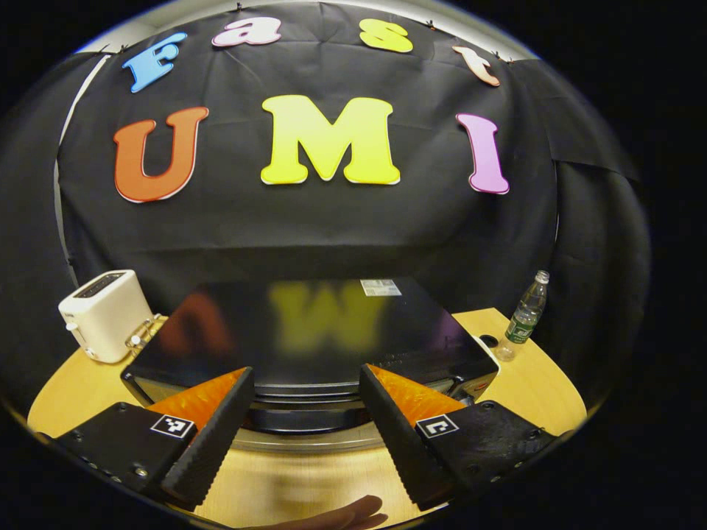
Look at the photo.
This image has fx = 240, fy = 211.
Not the pixel distance, the real one: how far is the spot at (230, 140) from the spot at (223, 345)?
20.1 inches.
What's the range from the camera to the spot at (156, 301)?
18.5 inches.
From this vantage point, how far off is the spot at (238, 199)?
18.3 inches.
